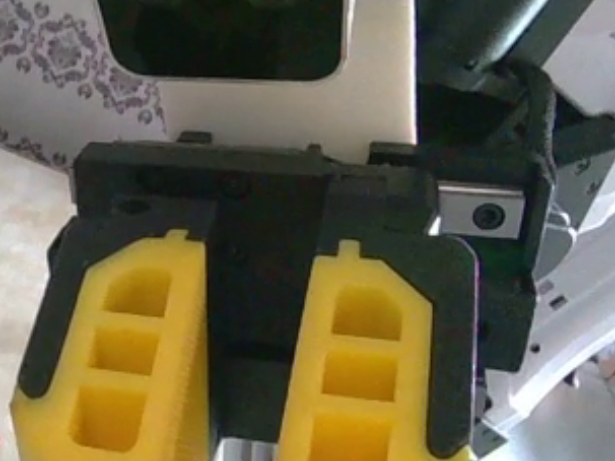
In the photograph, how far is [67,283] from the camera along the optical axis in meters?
0.132

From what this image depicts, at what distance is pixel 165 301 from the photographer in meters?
0.136

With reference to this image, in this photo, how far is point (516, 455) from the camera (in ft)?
2.265

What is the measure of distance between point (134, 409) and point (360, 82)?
0.252 feet

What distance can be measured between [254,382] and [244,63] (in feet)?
0.228

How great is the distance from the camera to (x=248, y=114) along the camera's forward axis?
0.165m

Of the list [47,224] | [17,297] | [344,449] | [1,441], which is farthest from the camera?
[47,224]

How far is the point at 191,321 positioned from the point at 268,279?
36mm

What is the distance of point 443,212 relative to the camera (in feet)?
0.551

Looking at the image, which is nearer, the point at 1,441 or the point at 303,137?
the point at 303,137

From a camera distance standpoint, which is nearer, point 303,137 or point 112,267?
point 112,267

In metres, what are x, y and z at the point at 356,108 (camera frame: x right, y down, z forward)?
(0.009, -0.024, 0.163)

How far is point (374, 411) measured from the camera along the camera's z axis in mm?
118

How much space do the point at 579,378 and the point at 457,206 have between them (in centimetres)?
71.9

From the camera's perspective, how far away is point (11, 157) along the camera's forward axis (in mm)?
654

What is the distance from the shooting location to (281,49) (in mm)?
137

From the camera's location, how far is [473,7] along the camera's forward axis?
0.209 meters

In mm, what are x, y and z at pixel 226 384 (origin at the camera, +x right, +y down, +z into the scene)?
(-18, 33, 173)

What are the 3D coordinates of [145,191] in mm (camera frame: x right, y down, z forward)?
(-32, -8, 156)

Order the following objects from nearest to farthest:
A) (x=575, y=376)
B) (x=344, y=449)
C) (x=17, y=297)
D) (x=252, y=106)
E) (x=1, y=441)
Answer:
(x=344, y=449)
(x=252, y=106)
(x=1, y=441)
(x=17, y=297)
(x=575, y=376)

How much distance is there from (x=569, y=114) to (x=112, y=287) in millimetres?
215

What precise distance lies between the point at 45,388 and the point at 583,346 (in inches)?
14.60

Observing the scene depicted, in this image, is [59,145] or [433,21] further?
[59,145]
